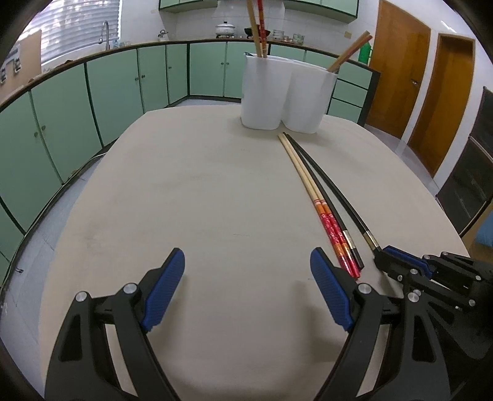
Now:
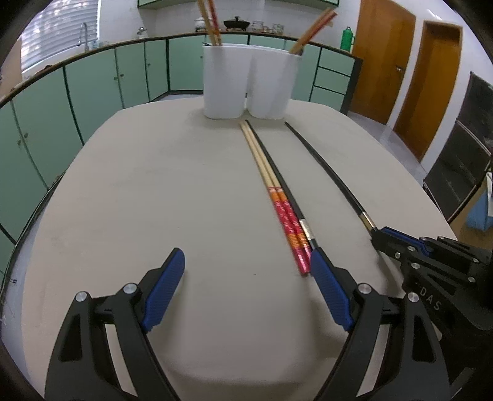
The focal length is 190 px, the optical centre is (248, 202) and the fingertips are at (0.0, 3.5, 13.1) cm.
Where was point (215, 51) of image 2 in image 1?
[260, 63]
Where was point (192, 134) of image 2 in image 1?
[233, 142]
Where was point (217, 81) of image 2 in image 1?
[259, 93]
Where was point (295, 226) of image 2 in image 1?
[340, 236]
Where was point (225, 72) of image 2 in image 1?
[267, 84]
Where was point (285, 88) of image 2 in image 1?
[321, 104]
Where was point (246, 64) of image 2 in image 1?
[288, 78]
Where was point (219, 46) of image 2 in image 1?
[264, 58]
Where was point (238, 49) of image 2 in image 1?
[281, 63]
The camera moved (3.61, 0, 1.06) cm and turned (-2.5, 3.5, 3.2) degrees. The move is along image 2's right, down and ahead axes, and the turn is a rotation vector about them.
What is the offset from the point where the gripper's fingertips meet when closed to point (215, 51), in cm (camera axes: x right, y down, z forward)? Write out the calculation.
In image 1: (260, 63)
Lens distortion: too large to triangulate
Depth ≈ 18.8 cm
Right of the camera ≈ -4.3 cm
Down from the camera ≈ -19.8 cm
Offset = (right, down, depth) − fingertips = (-4.3, -19.8, 18.8) − (0.0, 3.5, 13.1) = (-4.3, -23.3, 5.7) cm
Would closing now pinch that exact spot? no
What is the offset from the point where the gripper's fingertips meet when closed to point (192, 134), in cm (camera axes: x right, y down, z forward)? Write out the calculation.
In image 1: (233, 142)
Lens distortion: too large to triangulate
Depth ≈ 24.4 cm
Right of the camera ≈ -7.8 cm
Down from the camera ≈ -9.5 cm
Offset = (right, down, depth) − fingertips = (-7.8, -9.5, 24.4) − (0.0, 3.5, 13.1) = (-7.8, -13.0, 11.3) cm
Would closing now pinch that exact spot? no
